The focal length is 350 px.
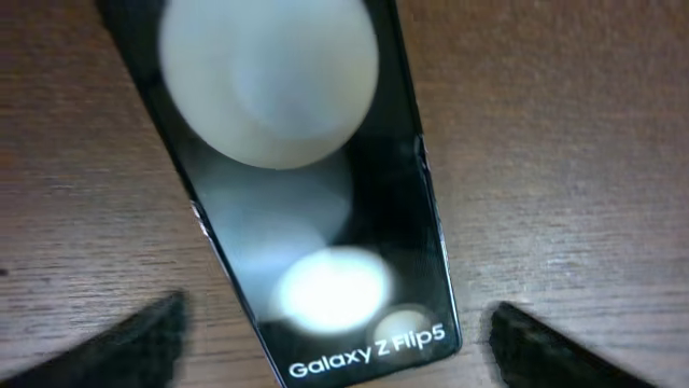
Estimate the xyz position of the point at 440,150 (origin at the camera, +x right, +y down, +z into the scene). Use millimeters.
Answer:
(31, -14, 112)

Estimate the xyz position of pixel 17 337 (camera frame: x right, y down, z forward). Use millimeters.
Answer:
(-118, 52, 125)

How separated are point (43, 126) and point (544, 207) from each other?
161 millimetres

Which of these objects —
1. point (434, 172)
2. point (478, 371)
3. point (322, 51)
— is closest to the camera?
point (322, 51)

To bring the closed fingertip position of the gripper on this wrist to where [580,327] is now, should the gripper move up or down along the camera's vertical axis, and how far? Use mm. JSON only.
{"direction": "down", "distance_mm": 21}

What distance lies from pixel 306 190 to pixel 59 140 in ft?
0.245

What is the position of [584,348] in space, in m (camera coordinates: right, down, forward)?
(0.046, 0.030, 0.067)

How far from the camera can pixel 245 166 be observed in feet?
0.338

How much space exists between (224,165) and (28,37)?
6.1 cm

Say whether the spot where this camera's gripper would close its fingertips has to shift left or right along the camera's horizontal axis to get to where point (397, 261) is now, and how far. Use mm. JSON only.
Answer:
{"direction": "right", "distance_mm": 19}

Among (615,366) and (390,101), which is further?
(390,101)

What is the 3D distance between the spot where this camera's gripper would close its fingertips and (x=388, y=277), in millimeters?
30

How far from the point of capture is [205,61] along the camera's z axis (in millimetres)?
92

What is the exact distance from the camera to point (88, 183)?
10.8 centimetres

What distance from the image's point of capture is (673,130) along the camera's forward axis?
116 mm

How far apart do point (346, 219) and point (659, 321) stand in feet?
0.467

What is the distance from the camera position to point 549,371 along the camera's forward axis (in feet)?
0.246

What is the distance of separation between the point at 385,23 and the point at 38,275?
0.454 ft

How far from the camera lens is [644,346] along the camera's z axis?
149mm

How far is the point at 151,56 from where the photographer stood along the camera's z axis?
91 millimetres

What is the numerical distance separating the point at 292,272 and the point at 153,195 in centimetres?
5.1

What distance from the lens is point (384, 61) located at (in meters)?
0.096

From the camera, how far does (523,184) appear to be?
0.118m

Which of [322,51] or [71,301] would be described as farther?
[71,301]

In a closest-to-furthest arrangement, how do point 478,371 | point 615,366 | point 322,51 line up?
point 615,366, point 322,51, point 478,371

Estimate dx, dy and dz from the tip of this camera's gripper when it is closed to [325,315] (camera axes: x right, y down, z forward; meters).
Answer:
(-0.006, 0.009, 0.028)

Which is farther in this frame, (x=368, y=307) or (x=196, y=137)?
(x=368, y=307)
